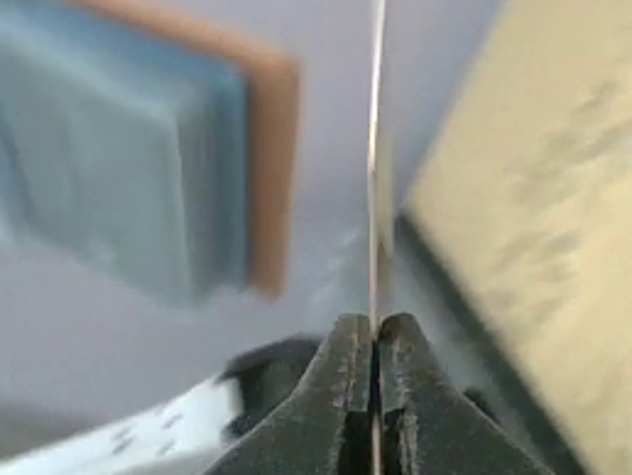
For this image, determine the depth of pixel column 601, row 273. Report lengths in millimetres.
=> 534 millimetres
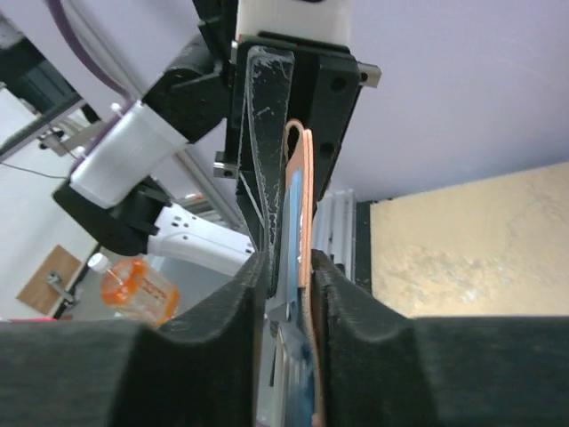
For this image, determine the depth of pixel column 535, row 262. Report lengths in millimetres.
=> 506 millimetres
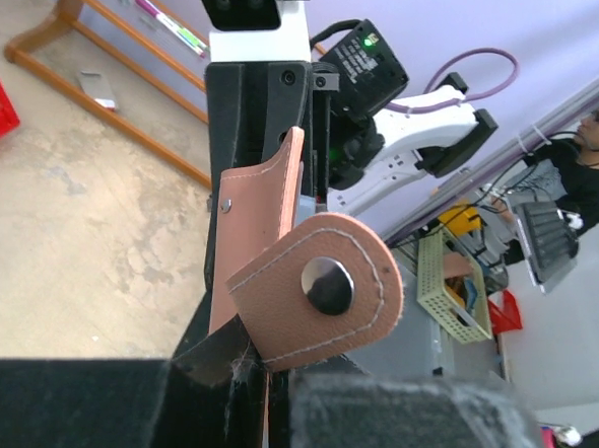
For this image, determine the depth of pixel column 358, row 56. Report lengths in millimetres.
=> 281 millimetres
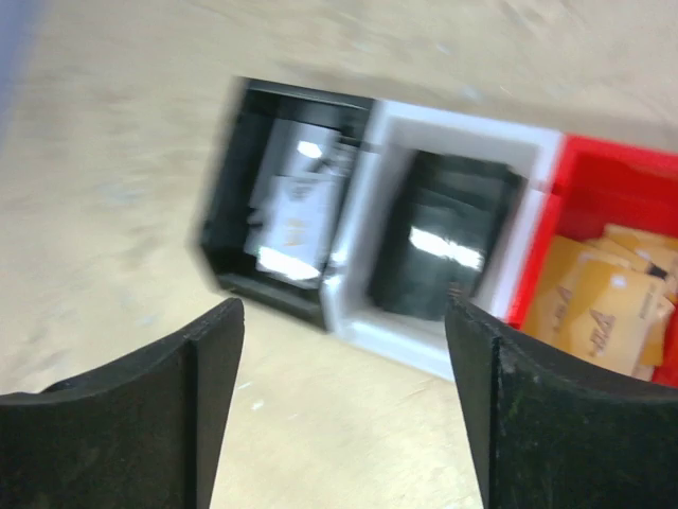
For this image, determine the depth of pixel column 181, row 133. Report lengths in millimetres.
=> 433 millimetres
